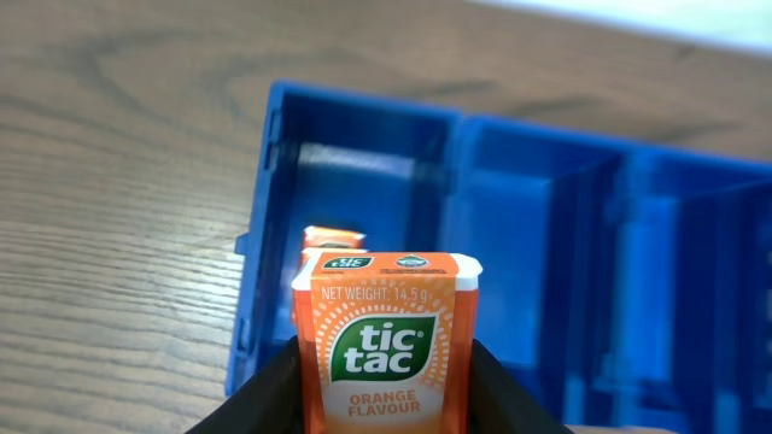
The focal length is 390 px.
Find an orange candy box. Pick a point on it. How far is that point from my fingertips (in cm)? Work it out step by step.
Where the fingertips would meet: at (379, 362), depth ≈ 9.7 cm
Orange candy box: at (389, 315), depth ≈ 7.7 cm
Forward = object depth - fingertip depth = 7.7 - 9.7 = -2.0 cm
Right of the fingertips ≈ 0.2 cm
Down from the fingertips ≈ -1.7 cm
Straight-line distance = √(forward² + right² + down²) = √((-2.0)² + 0.2² + (-1.7)²) = 2.6 cm
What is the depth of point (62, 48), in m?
0.262
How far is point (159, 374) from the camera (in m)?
0.250
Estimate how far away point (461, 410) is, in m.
0.068
